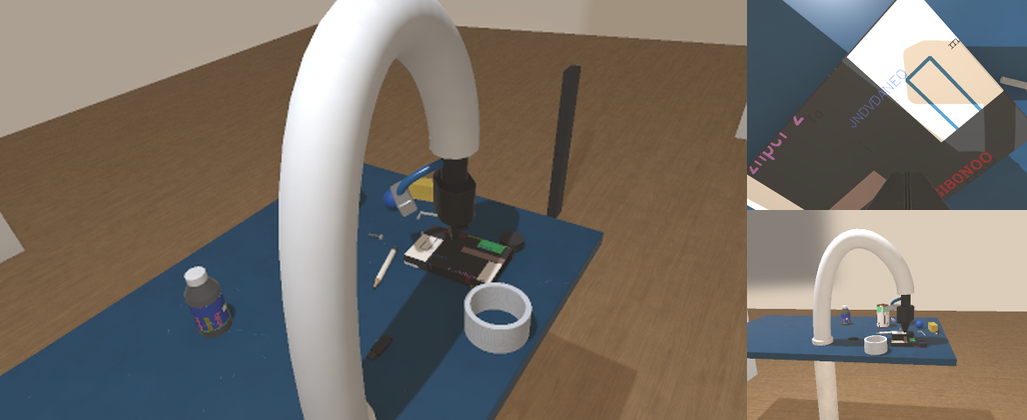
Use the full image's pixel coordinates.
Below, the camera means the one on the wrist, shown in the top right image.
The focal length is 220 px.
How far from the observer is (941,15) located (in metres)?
0.114

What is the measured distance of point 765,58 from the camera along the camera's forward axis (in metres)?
0.128

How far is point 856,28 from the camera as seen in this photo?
0.119 metres

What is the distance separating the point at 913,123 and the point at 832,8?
7.3 centimetres

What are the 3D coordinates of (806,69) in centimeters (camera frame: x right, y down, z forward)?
(-4.6, -2.0, 12.9)

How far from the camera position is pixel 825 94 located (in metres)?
0.112

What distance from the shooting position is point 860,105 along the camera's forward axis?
0.372 ft

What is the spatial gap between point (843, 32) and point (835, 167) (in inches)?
2.99

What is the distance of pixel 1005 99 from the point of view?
0.108 meters

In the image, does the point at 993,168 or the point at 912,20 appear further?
the point at 993,168

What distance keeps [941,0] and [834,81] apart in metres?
0.068

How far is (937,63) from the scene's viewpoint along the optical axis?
10.3cm

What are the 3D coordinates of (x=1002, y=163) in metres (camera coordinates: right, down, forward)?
(0.080, 0.040, 0.146)

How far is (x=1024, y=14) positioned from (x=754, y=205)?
192 mm

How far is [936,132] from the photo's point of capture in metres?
0.117
